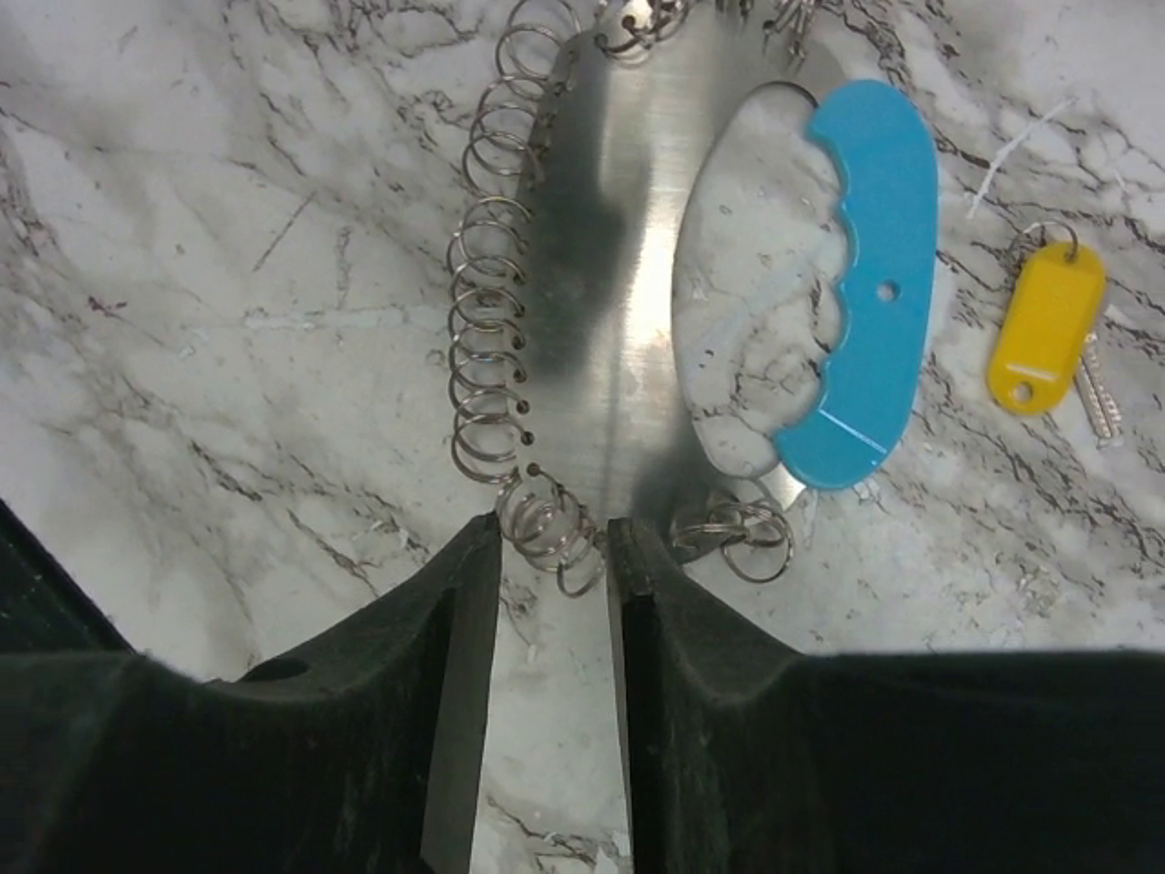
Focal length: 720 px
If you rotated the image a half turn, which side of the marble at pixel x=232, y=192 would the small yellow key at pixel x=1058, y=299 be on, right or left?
Left
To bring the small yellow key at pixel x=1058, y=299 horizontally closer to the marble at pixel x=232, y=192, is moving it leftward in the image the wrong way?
No
